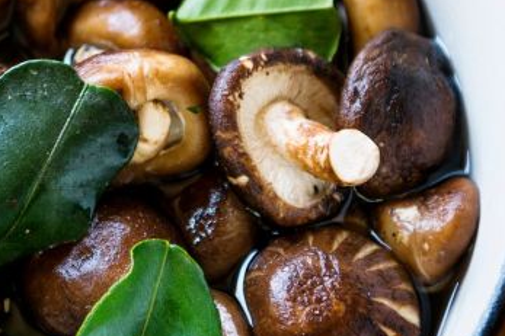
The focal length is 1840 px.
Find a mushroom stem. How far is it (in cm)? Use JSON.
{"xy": [320, 146], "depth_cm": 49.6}
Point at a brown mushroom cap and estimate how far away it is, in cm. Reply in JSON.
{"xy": [332, 319], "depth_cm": 48.5}
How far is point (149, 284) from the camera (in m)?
0.475
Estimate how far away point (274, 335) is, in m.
0.492
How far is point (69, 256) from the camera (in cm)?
49.8
